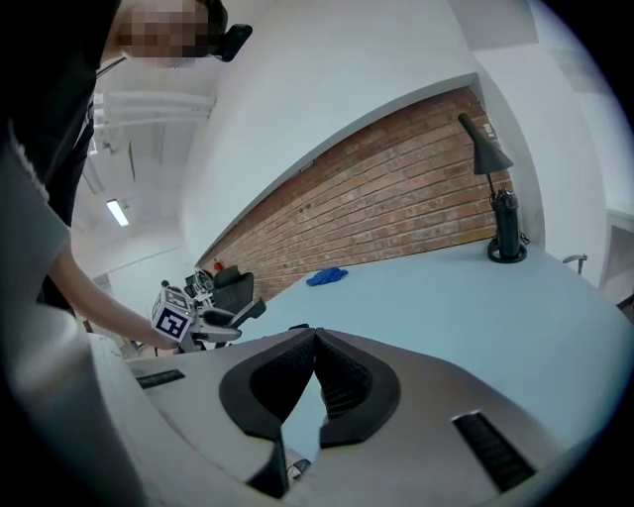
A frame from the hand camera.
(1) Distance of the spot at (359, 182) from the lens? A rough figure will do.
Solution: Depth: 71 cm.
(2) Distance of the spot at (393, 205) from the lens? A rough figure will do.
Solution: Depth: 65 cm.
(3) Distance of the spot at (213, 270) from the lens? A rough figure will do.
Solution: Depth: 262 cm.
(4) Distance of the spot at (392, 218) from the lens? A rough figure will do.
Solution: Depth: 68 cm.
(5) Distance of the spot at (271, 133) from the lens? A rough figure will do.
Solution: Depth: 74 cm.
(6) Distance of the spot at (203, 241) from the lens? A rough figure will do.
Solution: Depth: 204 cm.
